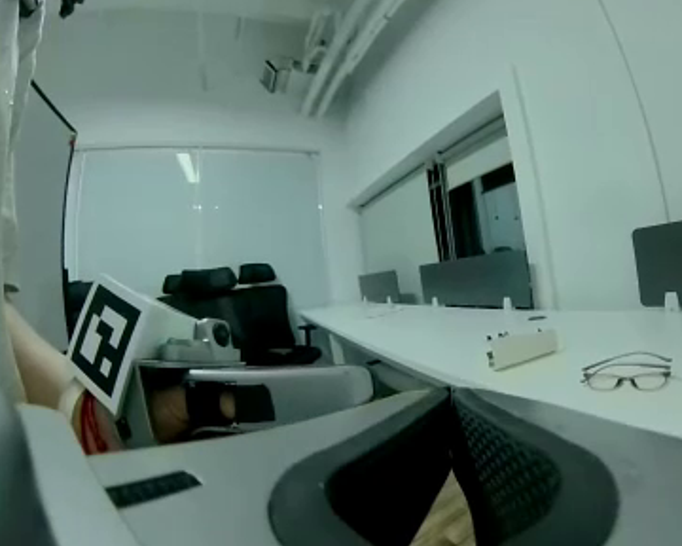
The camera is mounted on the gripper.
Q: Would the surface at (474, 272) be farther from the viewpoint than the surface at (317, 340)? Reply YES or NO.
A: NO.
Q: which of the surface at (387, 247) and the surface at (300, 52) does the camera see from farther away
A: surface at (300, 52)
Q: please estimate depth for the surface at (283, 292)
Give it in m.
A: 2.79
Q: Is the surface at (387, 429) nearer to the camera than the surface at (658, 281), or the other way round?
A: surface at (387, 429)
Q: How much distance lies between the surface at (658, 281) and the surface at (317, 340), point to point in m?
A: 2.51
